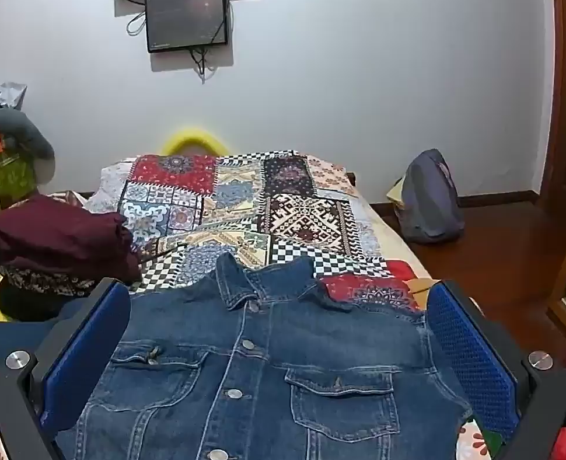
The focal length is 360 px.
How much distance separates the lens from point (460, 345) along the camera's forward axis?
0.094 meters

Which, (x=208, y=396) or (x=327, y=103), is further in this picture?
(x=327, y=103)

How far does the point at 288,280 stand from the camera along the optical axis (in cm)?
61.6

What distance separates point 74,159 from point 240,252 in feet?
5.257

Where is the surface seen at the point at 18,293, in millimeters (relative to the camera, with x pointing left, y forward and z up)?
(476, 520, -133)

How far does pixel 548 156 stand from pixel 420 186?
993 millimetres

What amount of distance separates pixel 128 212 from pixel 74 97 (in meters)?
1.237

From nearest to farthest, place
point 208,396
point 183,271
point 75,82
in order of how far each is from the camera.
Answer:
point 208,396
point 183,271
point 75,82

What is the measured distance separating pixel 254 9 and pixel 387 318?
1.534 meters

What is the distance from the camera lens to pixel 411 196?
1.742 m

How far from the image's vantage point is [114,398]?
1.118 feet

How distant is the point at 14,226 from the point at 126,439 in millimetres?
420

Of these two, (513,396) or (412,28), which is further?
(412,28)

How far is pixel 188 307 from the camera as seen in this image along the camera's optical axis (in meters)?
0.563

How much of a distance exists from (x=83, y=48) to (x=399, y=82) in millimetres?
1682

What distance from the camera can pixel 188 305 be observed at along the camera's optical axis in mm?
568

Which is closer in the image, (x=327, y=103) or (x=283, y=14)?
(x=283, y=14)

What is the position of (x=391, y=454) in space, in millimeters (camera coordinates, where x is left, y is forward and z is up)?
(-103, 288, -220)

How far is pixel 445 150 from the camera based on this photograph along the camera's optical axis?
186.5cm

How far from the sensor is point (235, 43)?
1.556m

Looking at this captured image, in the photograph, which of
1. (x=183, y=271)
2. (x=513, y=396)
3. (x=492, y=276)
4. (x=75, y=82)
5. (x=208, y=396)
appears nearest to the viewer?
(x=513, y=396)

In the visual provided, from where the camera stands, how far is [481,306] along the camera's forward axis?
1.280 m

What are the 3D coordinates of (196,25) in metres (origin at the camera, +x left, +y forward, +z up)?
(0.399, 1.434, 0.932)
